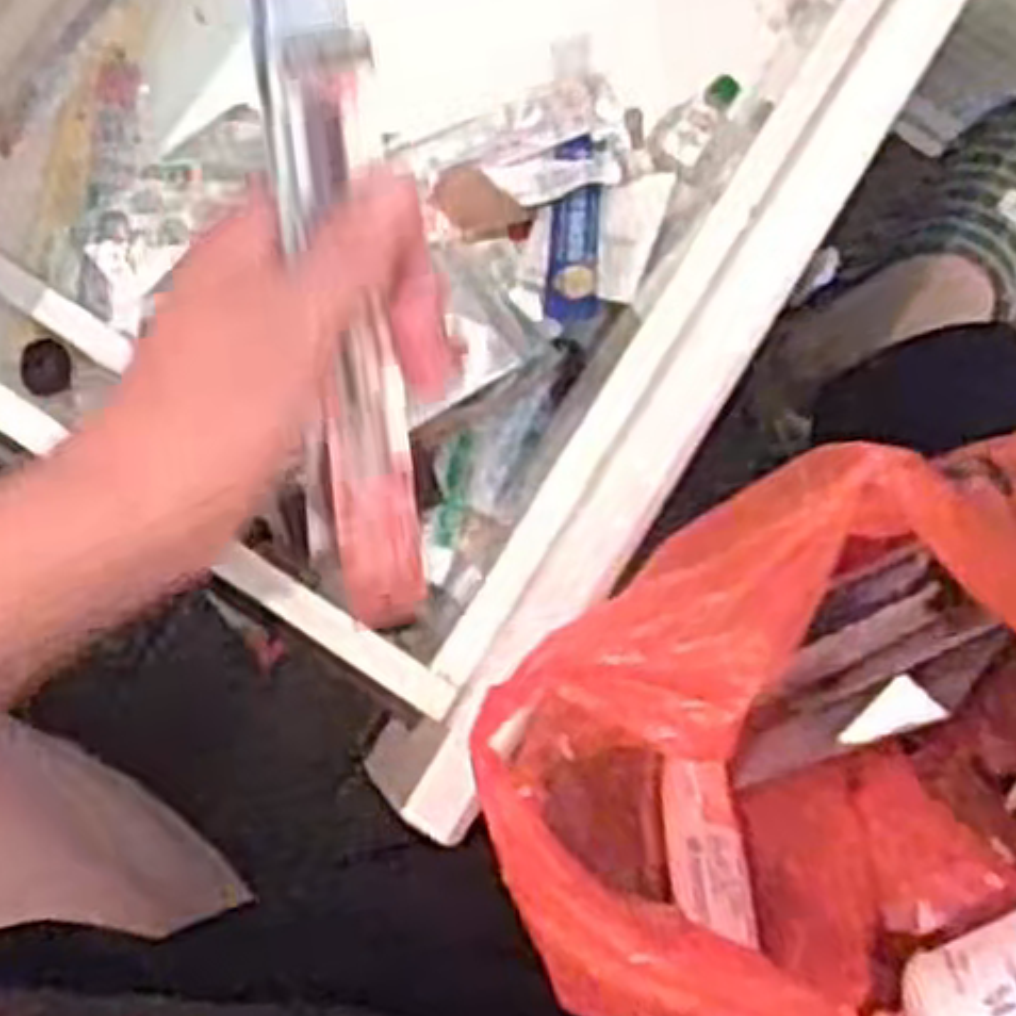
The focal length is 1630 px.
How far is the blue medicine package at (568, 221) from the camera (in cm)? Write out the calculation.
Edge pixels: (576, 138), (569, 331)
True size ≈ 8.2 cm
Size in pixels = sqrt((576 - 569)^2 + (331 - 138)^2) = 193 px
Depth = focal length * true size / size in pixels = 1630 * 8.2 / 193 = 69.3 cm
